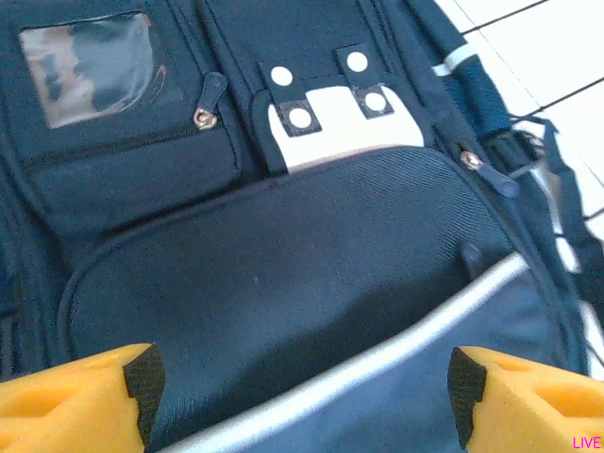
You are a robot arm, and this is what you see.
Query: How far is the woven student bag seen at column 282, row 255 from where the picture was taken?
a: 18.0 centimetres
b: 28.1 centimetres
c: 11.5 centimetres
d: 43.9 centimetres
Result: a
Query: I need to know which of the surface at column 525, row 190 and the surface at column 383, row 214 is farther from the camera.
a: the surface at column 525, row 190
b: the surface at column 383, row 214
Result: a
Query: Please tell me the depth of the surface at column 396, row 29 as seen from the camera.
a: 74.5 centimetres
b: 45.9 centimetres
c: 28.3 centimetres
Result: c
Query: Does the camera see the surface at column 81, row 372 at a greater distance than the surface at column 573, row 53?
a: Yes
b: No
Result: b
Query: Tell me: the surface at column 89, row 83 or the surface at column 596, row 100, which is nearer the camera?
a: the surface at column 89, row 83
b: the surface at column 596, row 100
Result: a
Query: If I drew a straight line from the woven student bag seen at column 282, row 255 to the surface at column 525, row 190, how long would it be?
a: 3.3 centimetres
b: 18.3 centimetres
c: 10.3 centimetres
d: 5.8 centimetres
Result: b
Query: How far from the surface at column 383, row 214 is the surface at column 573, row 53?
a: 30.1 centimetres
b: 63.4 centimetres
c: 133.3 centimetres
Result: a
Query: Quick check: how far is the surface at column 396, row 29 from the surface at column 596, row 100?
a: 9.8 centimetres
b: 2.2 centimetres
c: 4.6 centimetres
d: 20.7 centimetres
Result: d
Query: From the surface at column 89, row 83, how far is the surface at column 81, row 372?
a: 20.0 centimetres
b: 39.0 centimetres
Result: a
